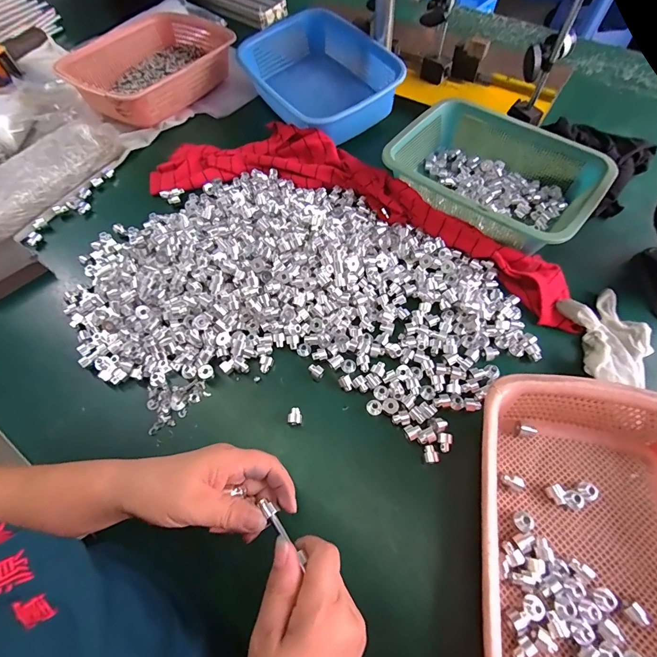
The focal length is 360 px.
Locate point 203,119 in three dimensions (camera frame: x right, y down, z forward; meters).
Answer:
(-0.236, -0.393, 0.662)

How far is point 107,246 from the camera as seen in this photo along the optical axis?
1.642ft

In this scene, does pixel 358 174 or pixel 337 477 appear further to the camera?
pixel 358 174

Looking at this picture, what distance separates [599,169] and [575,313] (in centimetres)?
22.1

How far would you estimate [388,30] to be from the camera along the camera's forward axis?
0.601 m

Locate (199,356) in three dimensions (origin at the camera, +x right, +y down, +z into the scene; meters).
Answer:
(-0.150, 0.032, 0.416)

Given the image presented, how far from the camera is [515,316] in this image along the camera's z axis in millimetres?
443

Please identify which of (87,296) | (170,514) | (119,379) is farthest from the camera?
(87,296)

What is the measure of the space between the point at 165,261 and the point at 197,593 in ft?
1.152

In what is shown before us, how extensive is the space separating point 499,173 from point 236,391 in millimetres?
502

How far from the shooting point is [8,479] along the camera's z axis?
292 millimetres

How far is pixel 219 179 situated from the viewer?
566 mm

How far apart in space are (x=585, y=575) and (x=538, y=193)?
472mm

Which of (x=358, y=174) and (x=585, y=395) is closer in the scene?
(x=585, y=395)

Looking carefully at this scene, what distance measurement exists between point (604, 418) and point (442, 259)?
0.246 metres

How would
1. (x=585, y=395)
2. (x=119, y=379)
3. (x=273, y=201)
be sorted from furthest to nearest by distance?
(x=273, y=201) > (x=119, y=379) > (x=585, y=395)

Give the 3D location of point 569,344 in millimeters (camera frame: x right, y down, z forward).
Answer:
(286, 18, 429)

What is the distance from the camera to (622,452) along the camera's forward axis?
0.370 metres

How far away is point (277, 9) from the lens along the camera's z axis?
0.802 metres

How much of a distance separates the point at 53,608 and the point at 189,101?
0.743 metres

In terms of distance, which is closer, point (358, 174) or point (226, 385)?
point (226, 385)

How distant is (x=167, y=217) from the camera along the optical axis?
515 mm

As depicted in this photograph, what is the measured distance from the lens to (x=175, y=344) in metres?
0.420
